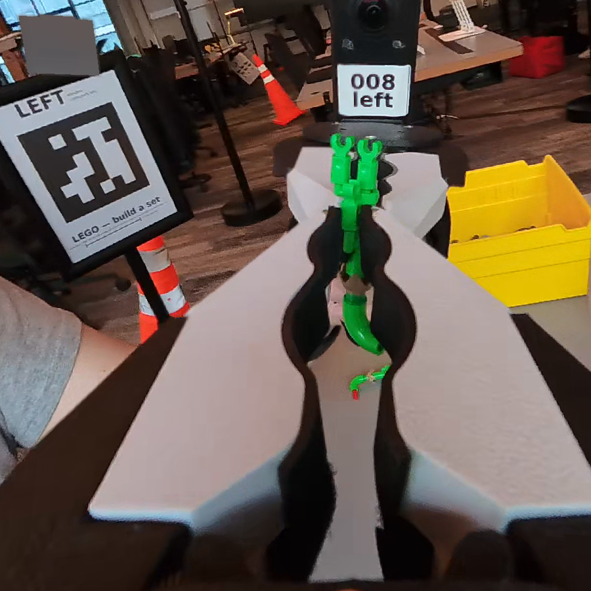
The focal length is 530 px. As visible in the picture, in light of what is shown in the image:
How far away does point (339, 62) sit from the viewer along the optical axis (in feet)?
0.890

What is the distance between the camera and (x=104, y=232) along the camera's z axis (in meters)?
0.944

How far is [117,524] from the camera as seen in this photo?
68 mm

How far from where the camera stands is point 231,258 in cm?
283.9

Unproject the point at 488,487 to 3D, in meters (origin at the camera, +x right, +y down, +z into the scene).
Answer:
(0.024, 0.024, 0.066)

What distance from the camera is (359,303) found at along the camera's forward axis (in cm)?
16.8

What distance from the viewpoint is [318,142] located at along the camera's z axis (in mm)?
255

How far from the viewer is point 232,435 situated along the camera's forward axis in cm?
7.6

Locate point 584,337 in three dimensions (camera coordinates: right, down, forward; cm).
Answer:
(29.5, 4.1, 51.1)

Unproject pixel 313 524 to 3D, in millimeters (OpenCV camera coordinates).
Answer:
(17, 177, 432)

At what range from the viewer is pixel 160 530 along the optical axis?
0.067 meters

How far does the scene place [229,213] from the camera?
10.485ft
